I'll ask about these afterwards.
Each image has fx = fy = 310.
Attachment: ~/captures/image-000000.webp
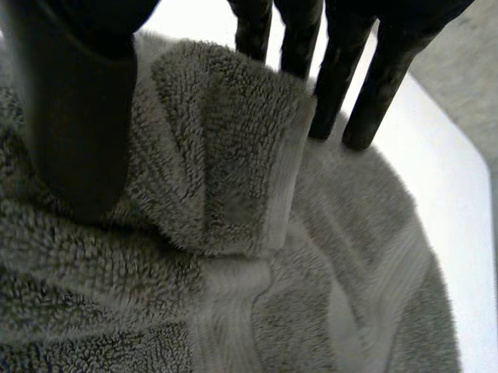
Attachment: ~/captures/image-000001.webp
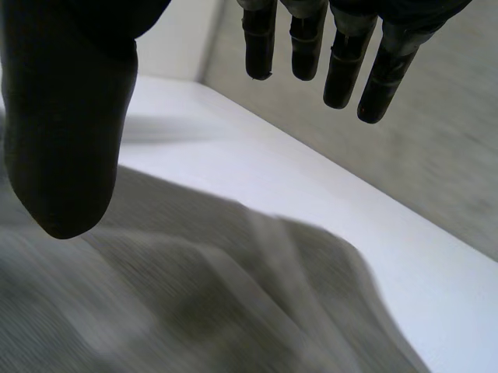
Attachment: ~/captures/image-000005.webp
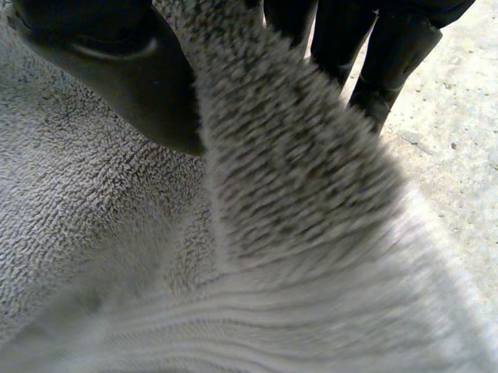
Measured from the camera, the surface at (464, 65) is 55 centimetres away.
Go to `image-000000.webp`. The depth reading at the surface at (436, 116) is 54 centimetres.
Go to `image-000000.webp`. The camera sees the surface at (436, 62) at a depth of 54 centimetres.
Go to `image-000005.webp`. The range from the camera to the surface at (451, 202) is 53 centimetres.
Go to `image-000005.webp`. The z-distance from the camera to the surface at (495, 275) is 51 centimetres.
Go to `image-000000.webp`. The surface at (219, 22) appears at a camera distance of 32 centimetres.
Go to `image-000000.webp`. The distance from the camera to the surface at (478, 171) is 54 centimetres.
